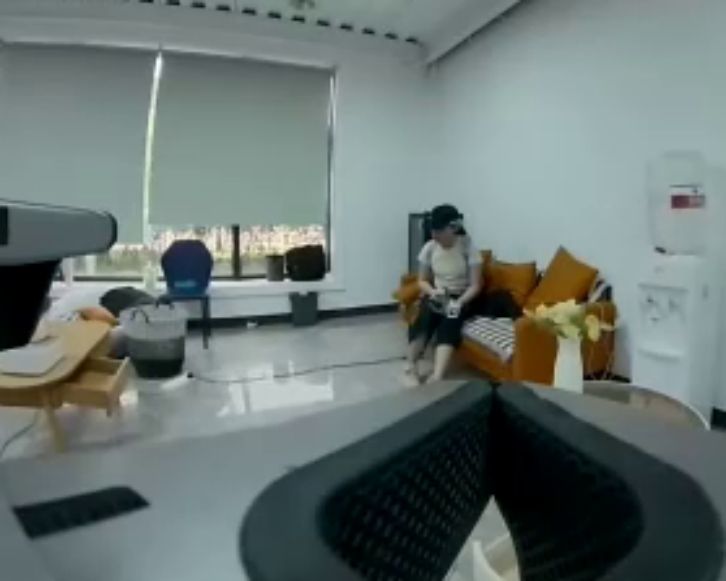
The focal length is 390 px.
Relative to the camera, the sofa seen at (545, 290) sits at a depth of 2.24 m.
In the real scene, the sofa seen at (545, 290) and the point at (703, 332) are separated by 1.04 m, point to point.
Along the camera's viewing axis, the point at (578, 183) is 2.05 m out.
